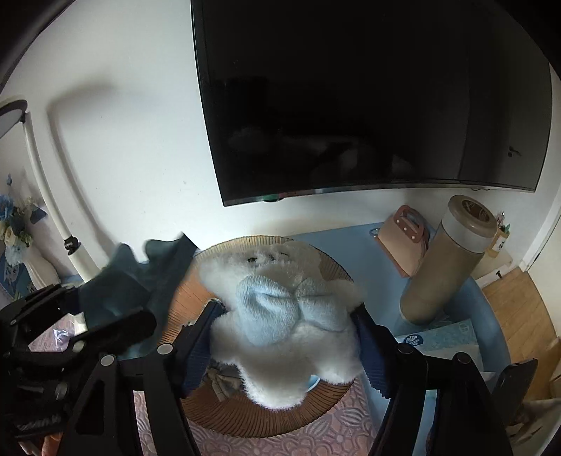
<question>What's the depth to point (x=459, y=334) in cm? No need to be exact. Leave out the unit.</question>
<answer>18</answer>
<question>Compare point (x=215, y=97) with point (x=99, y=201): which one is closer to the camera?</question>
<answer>point (x=215, y=97)</answer>
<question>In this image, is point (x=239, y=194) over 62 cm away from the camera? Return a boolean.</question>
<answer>false</answer>
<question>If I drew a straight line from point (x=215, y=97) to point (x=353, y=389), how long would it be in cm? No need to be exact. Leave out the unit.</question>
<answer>36</answer>
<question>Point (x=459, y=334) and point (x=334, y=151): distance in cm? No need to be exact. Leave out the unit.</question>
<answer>29</answer>
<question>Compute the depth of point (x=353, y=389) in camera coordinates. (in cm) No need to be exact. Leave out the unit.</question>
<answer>20</answer>
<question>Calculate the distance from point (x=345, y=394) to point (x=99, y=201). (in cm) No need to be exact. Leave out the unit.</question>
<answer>52</answer>
